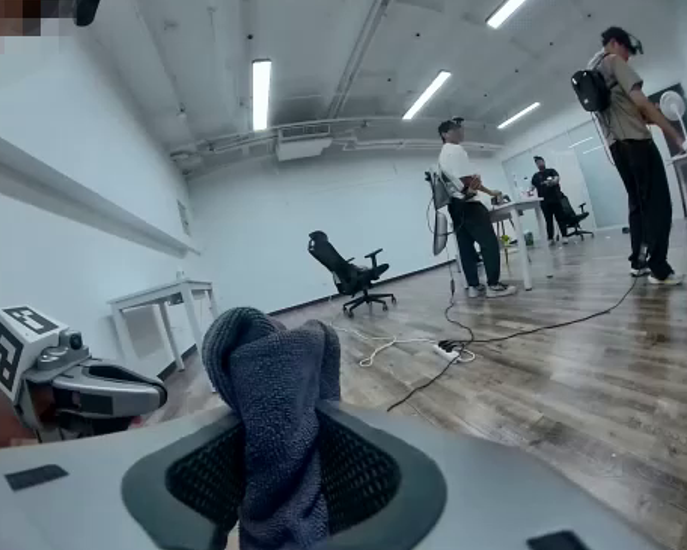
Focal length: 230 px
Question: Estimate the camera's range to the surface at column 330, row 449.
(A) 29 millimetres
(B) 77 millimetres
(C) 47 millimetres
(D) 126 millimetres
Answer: (B)

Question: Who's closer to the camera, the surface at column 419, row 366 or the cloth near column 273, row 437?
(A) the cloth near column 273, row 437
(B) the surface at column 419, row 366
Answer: (A)

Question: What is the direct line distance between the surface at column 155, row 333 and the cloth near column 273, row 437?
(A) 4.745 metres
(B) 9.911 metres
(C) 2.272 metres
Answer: (C)

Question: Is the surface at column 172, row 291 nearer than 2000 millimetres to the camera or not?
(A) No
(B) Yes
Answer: (B)

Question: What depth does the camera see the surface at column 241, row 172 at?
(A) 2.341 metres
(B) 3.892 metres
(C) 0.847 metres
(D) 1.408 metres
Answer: (B)

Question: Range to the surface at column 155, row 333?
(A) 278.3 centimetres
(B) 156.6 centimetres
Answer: (B)

